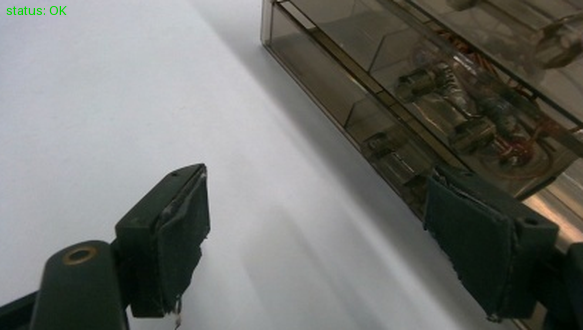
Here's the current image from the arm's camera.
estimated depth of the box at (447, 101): 11 cm.
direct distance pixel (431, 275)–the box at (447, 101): 7 cm.
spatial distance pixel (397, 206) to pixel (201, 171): 9 cm.
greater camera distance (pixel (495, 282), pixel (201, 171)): Pixel (201, 171).
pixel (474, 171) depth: 9 cm.
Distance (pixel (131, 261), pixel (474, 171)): 9 cm.
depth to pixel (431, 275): 13 cm.
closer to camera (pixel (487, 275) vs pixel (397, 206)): Pixel (487, 275).
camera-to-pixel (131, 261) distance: 7 cm.
